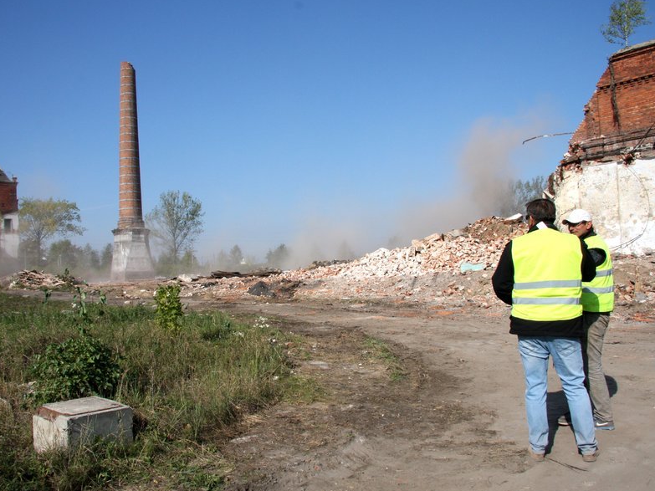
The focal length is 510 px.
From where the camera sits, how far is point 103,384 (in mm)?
4688

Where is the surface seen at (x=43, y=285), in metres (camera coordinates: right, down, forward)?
(-15.34, 2.18, 27.49)

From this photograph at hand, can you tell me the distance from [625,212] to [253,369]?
45.7 feet

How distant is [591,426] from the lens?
140 inches

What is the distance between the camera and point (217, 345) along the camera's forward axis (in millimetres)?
7185

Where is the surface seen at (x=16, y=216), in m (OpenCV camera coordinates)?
(-29.44, -2.76, 48.05)

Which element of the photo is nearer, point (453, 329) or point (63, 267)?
point (453, 329)

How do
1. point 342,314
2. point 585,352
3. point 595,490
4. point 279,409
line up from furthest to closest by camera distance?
point 342,314 → point 279,409 → point 585,352 → point 595,490

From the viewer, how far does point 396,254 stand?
2089 centimetres

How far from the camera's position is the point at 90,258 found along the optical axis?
57294 mm

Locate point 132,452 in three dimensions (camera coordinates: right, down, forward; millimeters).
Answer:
(-1419, 1504, 3714)

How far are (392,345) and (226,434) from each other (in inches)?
183

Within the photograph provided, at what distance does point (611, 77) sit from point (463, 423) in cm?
1608

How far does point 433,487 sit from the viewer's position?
10.8 feet

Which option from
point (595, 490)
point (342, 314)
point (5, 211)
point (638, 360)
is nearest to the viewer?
point (595, 490)

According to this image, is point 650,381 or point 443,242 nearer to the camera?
point 650,381

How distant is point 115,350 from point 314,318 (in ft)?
23.4

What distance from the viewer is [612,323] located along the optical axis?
10227mm

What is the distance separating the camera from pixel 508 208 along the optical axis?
45.6 meters

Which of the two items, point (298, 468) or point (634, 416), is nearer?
point (298, 468)

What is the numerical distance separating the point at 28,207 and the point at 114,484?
5531 cm

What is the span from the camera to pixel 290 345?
27.0ft

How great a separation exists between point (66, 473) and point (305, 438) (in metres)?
1.76
